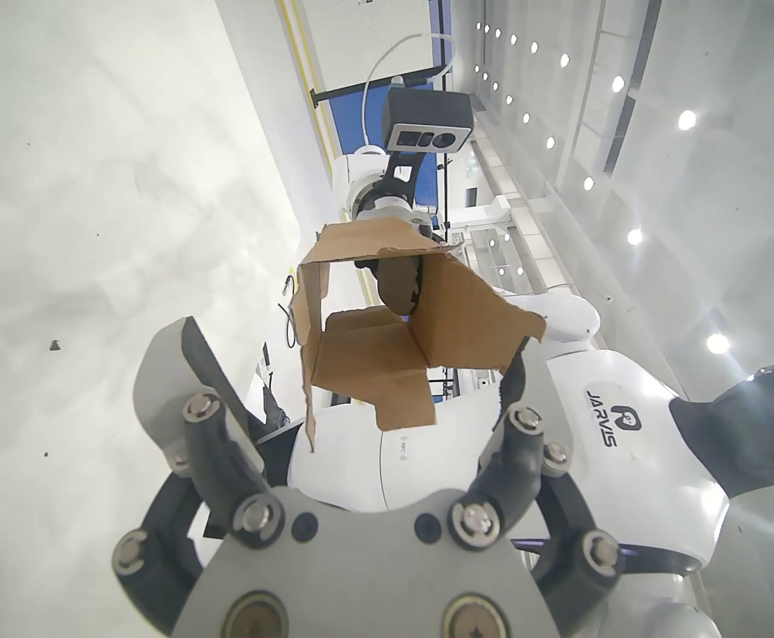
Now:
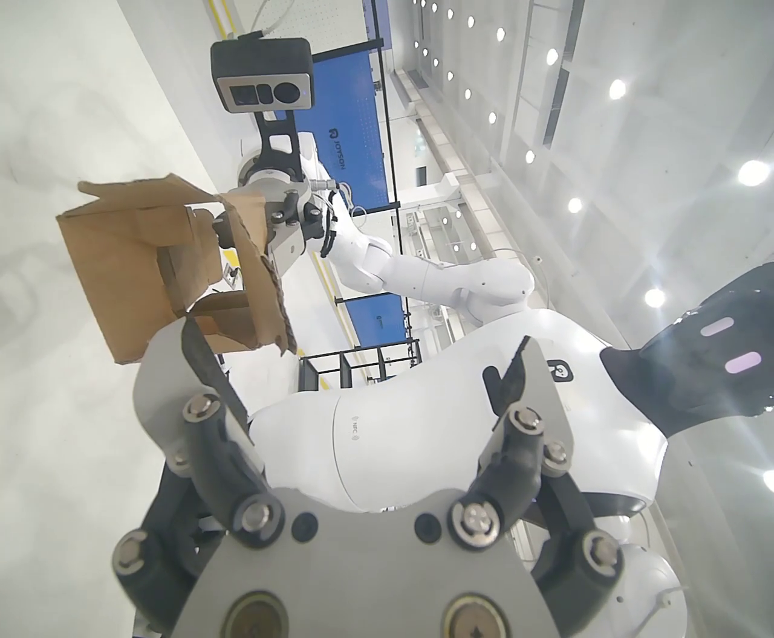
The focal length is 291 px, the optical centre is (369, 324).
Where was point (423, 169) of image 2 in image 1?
[474, 190]
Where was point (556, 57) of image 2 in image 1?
[622, 84]
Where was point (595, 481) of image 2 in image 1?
[651, 535]
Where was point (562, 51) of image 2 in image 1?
[628, 79]
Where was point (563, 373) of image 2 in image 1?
[631, 421]
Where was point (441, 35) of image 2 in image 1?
[502, 60]
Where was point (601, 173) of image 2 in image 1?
[666, 205]
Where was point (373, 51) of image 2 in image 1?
[437, 76]
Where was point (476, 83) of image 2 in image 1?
[535, 108]
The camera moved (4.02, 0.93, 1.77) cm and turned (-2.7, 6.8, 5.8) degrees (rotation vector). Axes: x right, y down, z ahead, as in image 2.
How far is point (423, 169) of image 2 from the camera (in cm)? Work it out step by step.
Same point in image 1: (474, 190)
Lens distortion: small
Corrected for the turn = (474, 190) rotated by (2.7, -6.8, -5.8) degrees = (424, 169)
Disparity in x = 424 - 423 = 1 px, too small to triangulate
Depth ~ 637.2 cm
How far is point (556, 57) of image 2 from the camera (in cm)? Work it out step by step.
Same point in image 1: (622, 84)
Lens distortion: too large to triangulate
Depth ~ 363.0 cm
